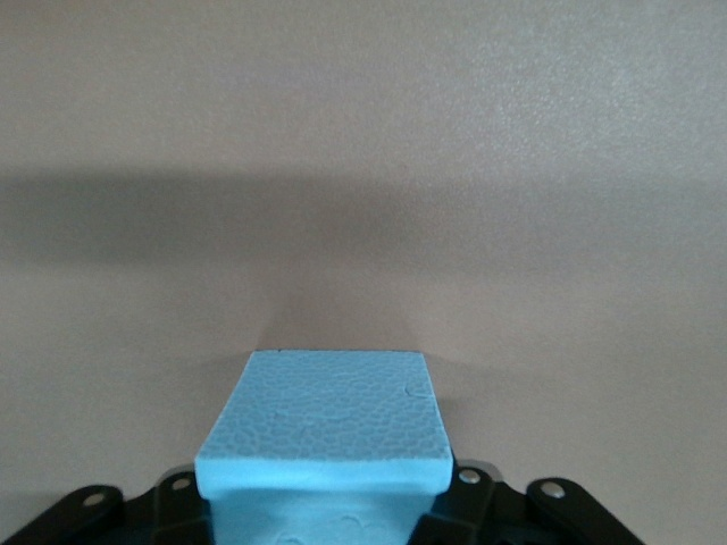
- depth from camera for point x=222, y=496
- 9.7 centimeters.
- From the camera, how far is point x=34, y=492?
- 16.9 centimeters.
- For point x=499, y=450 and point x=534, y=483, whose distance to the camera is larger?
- Point x=499, y=450.
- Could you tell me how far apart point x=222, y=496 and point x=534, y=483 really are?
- 7.5 centimeters.
